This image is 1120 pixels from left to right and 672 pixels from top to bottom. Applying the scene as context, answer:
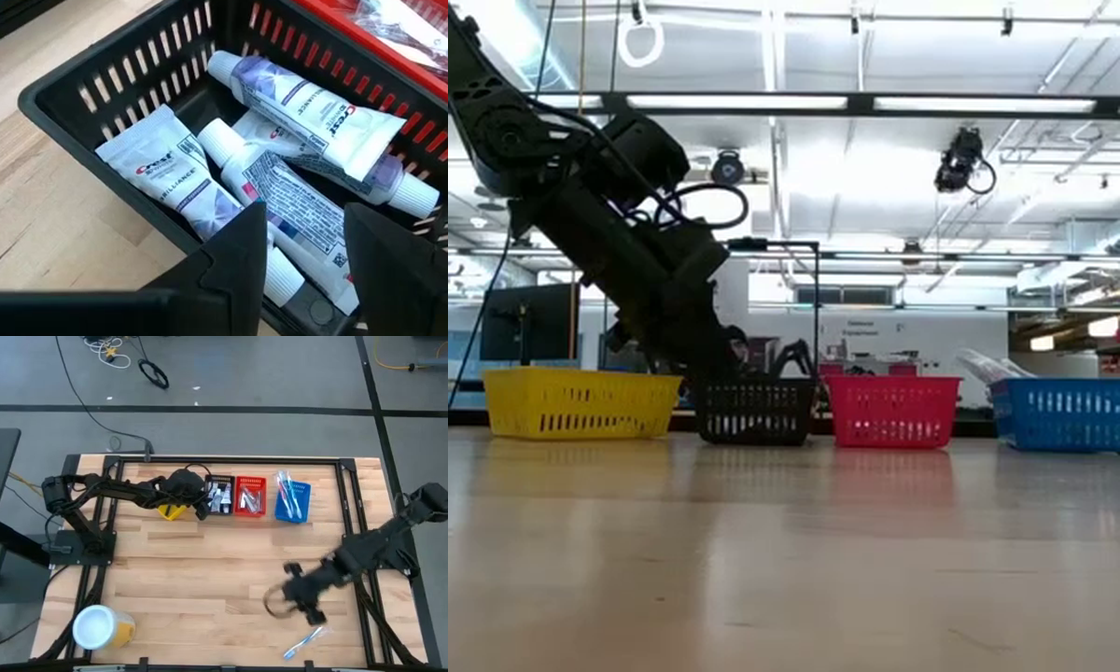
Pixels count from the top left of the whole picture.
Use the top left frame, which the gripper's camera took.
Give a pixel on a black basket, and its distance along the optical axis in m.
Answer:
(76, 103), 0.143 m

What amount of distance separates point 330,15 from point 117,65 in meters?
0.091

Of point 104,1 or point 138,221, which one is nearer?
point 138,221

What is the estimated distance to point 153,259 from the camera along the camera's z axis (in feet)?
0.534

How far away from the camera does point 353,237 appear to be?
0.092 m

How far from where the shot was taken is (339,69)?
0.163 metres

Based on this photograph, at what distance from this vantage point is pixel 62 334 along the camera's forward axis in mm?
38

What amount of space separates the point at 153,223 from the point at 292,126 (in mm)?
78

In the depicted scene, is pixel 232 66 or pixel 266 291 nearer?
pixel 266 291

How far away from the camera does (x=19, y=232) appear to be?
0.165 meters

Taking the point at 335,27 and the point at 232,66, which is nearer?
the point at 335,27

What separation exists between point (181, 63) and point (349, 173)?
0.304 feet

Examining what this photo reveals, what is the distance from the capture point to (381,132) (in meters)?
0.147

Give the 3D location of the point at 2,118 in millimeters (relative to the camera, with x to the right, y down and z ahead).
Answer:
(-103, -24, 188)

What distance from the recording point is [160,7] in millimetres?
152

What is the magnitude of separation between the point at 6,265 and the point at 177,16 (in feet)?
0.401

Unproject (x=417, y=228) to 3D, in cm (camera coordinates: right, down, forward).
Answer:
(8.9, 2.8, 16.0)

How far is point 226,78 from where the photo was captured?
0.182m
